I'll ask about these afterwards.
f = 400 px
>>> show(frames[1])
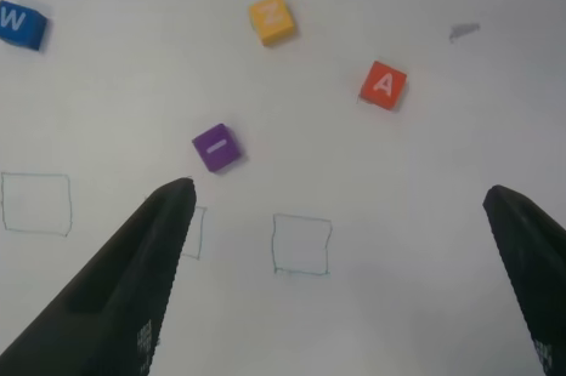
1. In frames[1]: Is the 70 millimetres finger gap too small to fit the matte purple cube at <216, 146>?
nope
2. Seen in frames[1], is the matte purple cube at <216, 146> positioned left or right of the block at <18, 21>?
right
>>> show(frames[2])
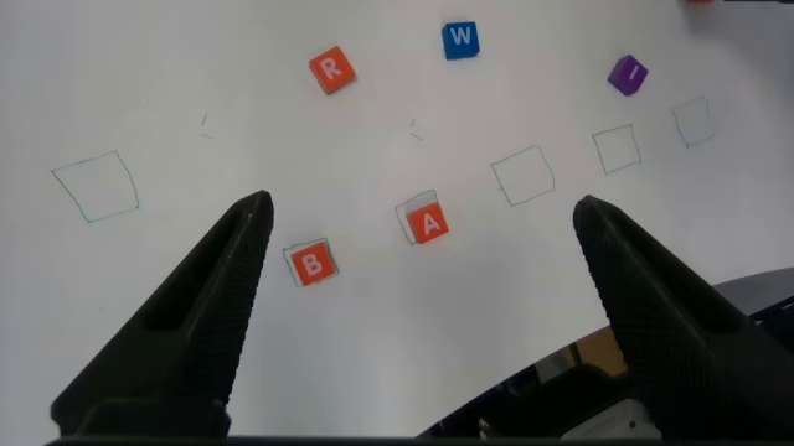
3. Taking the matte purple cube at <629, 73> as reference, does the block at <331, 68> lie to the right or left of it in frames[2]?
left
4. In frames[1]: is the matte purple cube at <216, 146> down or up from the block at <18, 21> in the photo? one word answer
down
